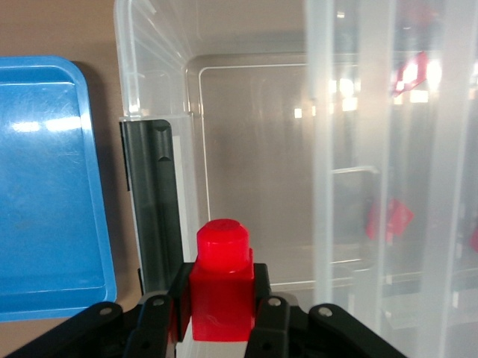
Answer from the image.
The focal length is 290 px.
[INFO] grip width for the red block: 3.1 cm
[INFO] far object the red block vs the black handle: the black handle
[INFO] the red block estimated length: 5.9 cm
